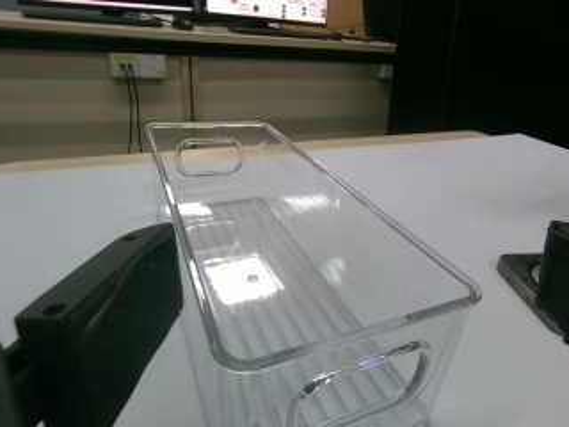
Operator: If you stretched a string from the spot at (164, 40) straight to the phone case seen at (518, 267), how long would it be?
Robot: About 1041 mm.
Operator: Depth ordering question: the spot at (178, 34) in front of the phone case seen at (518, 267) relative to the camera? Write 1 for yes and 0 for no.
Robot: 0
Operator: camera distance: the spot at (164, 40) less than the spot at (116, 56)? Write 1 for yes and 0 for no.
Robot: 1
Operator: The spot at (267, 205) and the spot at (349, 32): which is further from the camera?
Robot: The spot at (349, 32).
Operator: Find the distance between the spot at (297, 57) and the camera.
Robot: About 1238 mm.
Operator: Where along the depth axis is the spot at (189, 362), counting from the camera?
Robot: About 203 mm.
